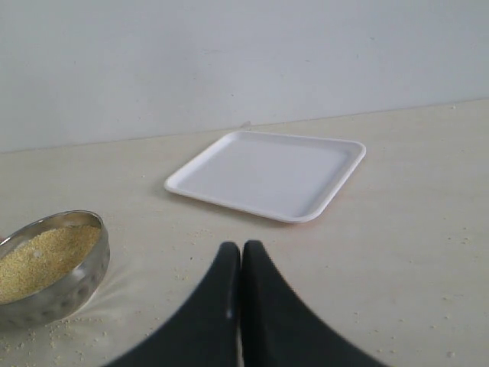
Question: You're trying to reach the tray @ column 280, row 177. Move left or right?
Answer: Looks like right.

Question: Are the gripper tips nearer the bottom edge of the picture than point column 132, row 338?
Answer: No.

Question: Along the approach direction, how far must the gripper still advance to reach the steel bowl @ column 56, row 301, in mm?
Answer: Close to 186 mm.

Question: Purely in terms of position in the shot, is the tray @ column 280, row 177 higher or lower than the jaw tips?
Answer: The tray @ column 280, row 177 is higher in the shot.

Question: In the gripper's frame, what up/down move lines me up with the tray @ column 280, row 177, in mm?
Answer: The TCP, moving up or down in the end effector's frame to center on the tray @ column 280, row 177, needs to go 127 mm down.

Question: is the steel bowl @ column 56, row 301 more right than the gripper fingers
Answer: No.

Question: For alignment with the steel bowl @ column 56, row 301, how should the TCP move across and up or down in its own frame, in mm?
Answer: The gripper should go 169 mm left and 167 mm down.

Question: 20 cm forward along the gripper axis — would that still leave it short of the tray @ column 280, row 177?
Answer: Yes.

